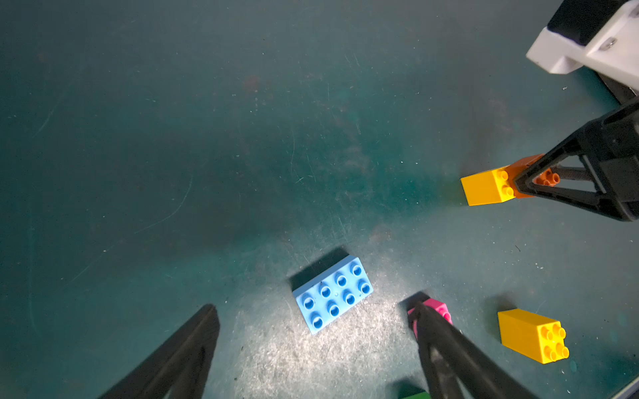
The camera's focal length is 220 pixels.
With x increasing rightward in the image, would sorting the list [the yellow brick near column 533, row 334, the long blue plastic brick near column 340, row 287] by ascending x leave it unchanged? No
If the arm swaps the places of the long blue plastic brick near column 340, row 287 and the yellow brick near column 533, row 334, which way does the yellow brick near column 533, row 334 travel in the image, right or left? Left
